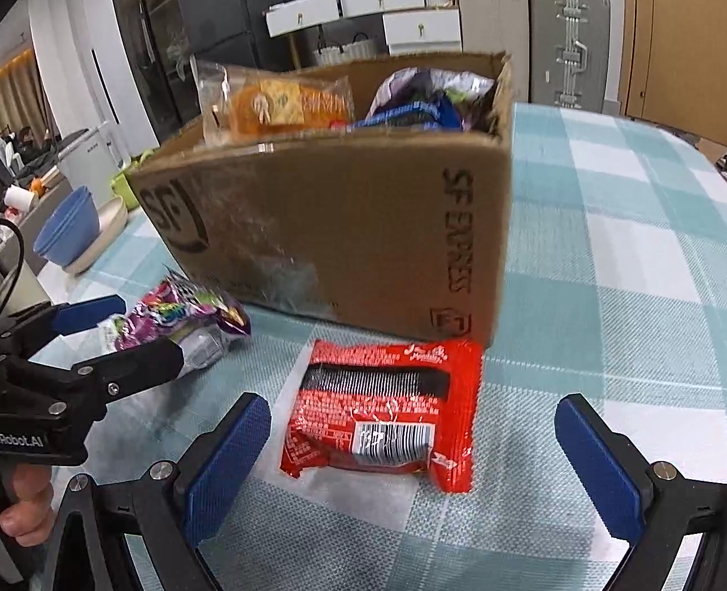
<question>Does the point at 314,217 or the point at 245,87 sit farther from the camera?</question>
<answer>the point at 245,87</answer>
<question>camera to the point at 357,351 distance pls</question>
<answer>15.5 centimeters</answer>
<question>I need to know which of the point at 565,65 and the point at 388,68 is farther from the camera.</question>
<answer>the point at 565,65</answer>
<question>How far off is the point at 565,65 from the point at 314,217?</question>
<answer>170.6 centimeters</answer>
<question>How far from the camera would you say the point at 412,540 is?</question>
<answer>11.6 centimeters</answer>
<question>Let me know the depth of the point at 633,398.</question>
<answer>12.9 centimeters</answer>
